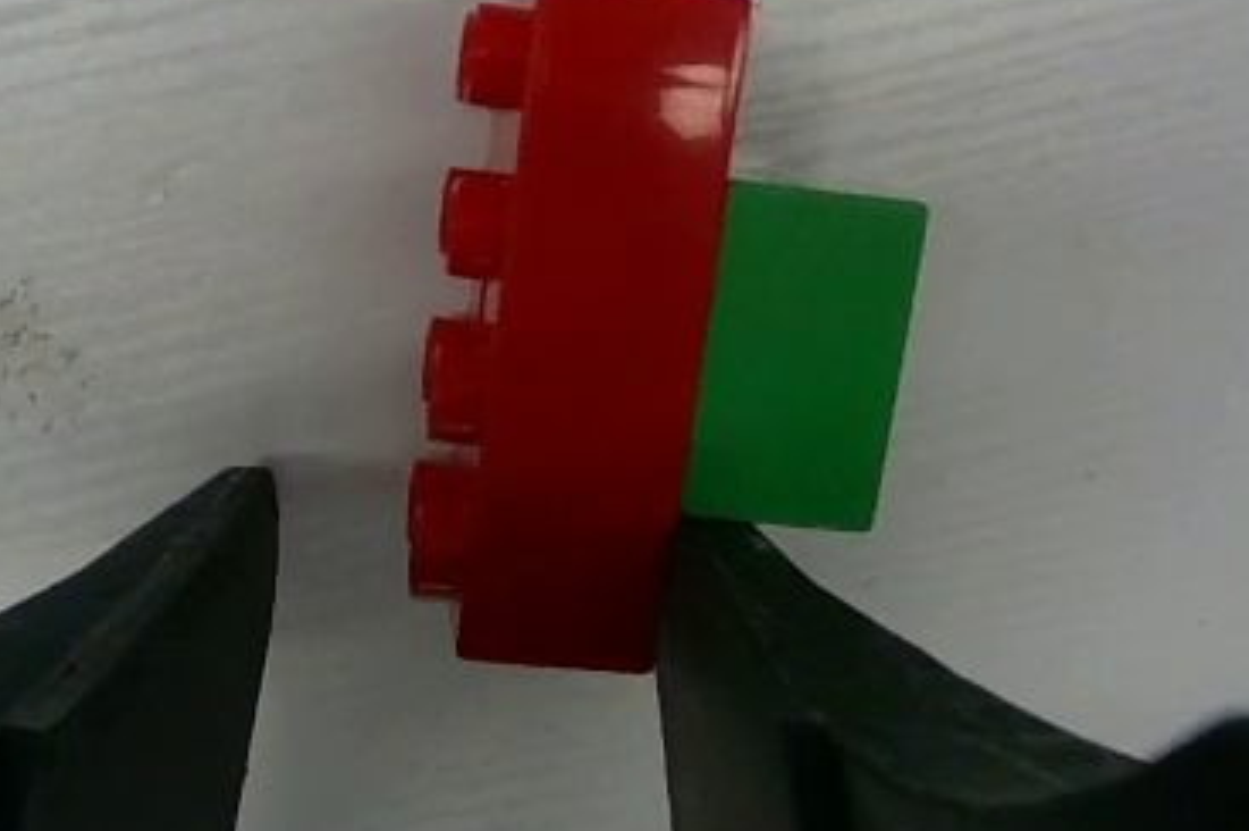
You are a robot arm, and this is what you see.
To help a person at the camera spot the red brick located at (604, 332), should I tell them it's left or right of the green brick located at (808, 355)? left
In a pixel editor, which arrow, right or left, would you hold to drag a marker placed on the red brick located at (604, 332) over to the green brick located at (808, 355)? right
